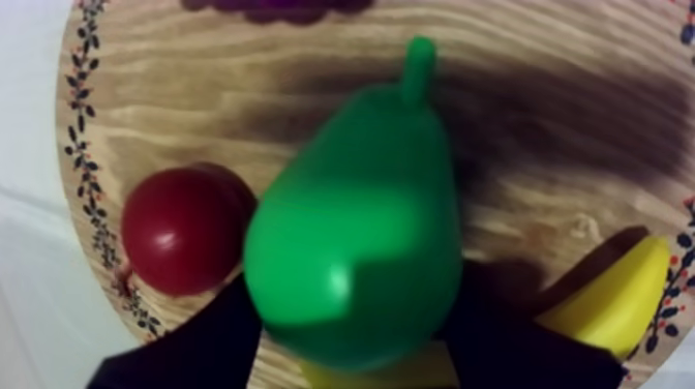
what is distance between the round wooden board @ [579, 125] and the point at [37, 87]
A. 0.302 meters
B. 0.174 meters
A

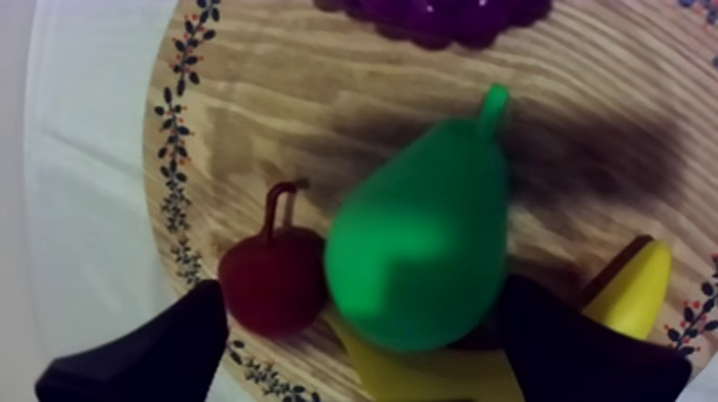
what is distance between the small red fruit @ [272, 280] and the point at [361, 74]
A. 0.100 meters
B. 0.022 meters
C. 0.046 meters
A

